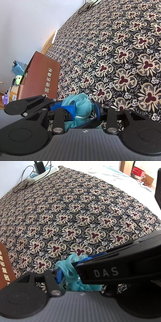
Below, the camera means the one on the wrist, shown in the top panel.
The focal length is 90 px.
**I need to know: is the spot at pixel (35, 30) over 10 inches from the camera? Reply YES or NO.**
YES

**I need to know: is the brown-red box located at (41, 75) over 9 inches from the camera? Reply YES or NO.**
YES

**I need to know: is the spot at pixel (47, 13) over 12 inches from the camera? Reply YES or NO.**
YES

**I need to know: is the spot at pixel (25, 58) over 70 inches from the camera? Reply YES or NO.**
NO

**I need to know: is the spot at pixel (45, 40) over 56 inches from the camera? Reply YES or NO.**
NO

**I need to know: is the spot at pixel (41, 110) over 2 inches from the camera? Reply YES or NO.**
YES

